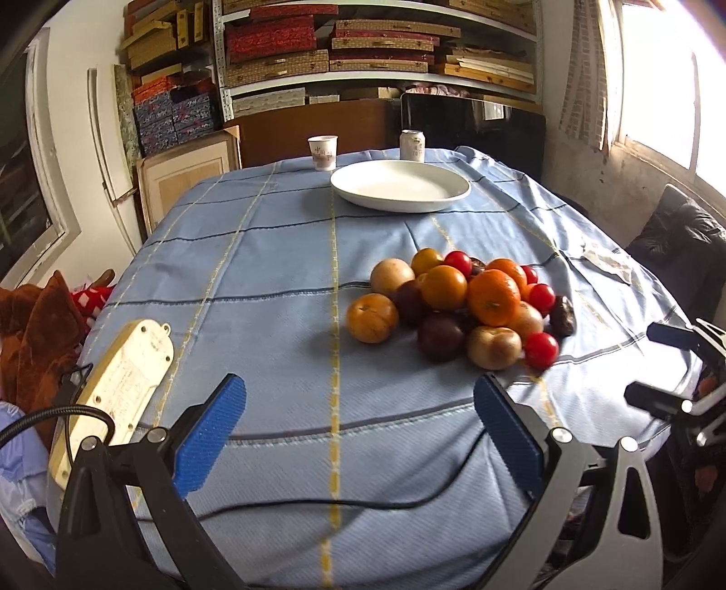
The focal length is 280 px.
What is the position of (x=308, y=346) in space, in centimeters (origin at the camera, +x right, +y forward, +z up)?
(-4.4, 24.0, -4.2)

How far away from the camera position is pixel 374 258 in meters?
0.34

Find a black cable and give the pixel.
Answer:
(345,502)

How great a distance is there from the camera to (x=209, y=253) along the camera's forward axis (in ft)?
1.21

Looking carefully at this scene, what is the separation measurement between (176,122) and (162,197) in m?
0.46

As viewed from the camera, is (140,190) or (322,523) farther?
(140,190)

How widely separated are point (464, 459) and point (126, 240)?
1.75m

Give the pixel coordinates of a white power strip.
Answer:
[116,386]

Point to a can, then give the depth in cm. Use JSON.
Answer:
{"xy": [412, 145], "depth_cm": 62.2}

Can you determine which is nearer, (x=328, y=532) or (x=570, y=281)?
(x=328, y=532)

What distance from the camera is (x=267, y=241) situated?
384 mm

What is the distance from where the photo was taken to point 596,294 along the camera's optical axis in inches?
10.74

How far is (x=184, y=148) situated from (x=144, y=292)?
1.37m

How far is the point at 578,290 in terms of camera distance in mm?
280

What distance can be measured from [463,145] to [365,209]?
125.8cm

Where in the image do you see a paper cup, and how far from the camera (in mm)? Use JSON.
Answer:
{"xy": [323, 152], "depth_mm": 608}

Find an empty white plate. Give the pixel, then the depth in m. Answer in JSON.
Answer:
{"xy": [400, 185], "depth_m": 0.524}

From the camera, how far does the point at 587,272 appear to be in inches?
12.17

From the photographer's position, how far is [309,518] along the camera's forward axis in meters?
0.12

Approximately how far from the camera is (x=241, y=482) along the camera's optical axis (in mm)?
140

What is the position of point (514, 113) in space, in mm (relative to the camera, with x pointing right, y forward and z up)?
(914, 1185, 1093)
